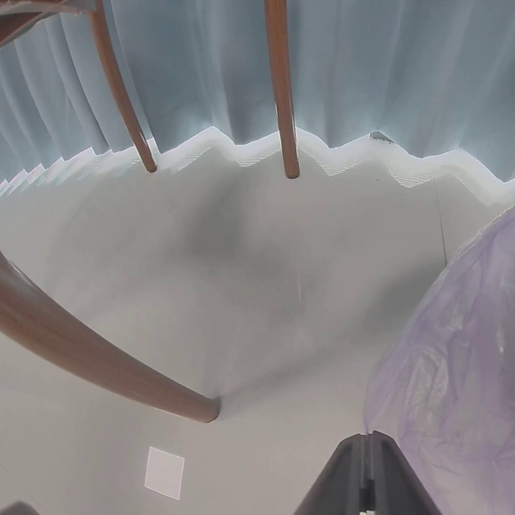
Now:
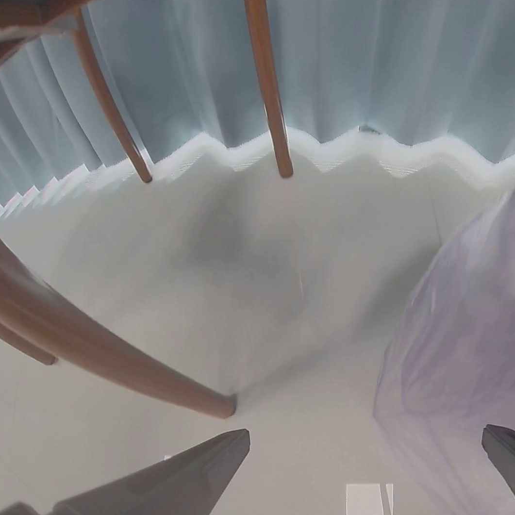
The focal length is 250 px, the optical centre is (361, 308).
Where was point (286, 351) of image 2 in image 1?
[276, 356]
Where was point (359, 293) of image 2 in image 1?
[357, 302]
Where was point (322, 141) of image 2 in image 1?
[331, 144]
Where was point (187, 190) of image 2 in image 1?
[191, 182]
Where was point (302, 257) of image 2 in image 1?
[301, 261]
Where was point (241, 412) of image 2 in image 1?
[224, 417]
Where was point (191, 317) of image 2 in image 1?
[181, 312]
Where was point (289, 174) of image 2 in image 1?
[295, 175]
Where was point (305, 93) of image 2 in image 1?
[318, 94]
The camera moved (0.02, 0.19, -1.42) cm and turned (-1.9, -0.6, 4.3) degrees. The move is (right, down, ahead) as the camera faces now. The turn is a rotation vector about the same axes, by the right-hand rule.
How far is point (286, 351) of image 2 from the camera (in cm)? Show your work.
Match in image 1: (276, 356)
Lens distortion: small
Without the rotation = (276, 356) rotated by (1.9, 0.6, -4.3) degrees = (283, 353)
Parallax in x = 283 - 286 = -3 px, too small to triangulate
Depth by eye ≈ 31.7 cm
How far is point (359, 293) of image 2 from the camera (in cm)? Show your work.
Match in image 1: (357, 302)
Lens distortion: small
Without the rotation = (357, 302) rotated by (1.9, 0.6, -4.3) degrees = (359, 294)
Parallax in y = 294 - 293 = 1 px, too small to triangulate
Depth by eye ≈ 36.1 cm
